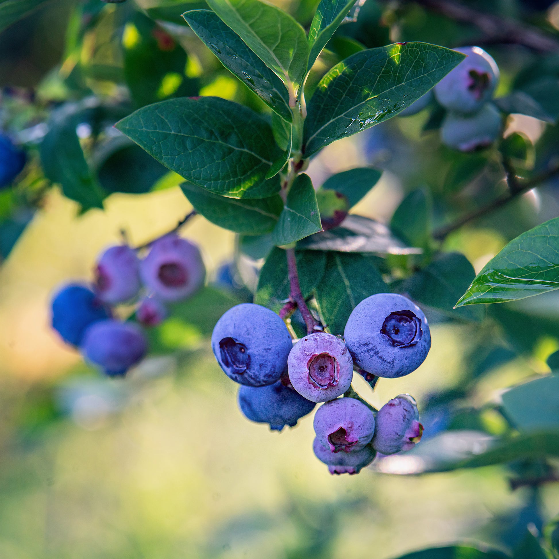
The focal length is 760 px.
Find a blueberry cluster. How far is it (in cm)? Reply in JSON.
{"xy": [329, 375], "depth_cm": 13.0}
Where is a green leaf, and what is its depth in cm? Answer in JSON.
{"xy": [208, 144], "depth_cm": 14.6}
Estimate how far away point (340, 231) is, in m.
0.16
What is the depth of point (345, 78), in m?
0.14
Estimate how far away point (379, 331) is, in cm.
13.1
